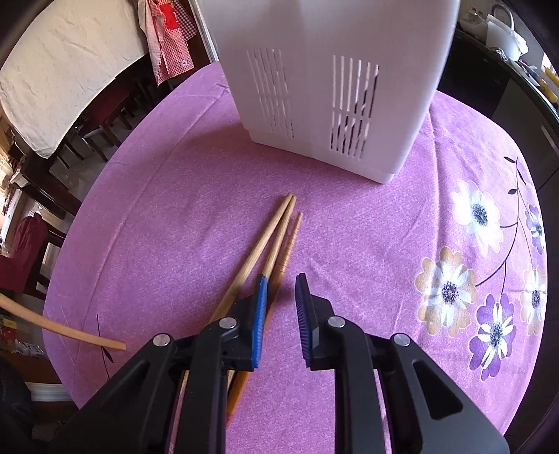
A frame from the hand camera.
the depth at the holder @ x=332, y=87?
98 millimeters
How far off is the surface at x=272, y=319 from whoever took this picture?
127 millimeters
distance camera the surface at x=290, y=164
172 millimeters
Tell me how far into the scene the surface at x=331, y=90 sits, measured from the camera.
100 millimeters
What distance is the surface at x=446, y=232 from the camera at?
130 millimeters
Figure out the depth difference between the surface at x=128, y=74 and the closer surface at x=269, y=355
930 millimeters
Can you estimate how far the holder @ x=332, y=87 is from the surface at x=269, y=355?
162 millimeters
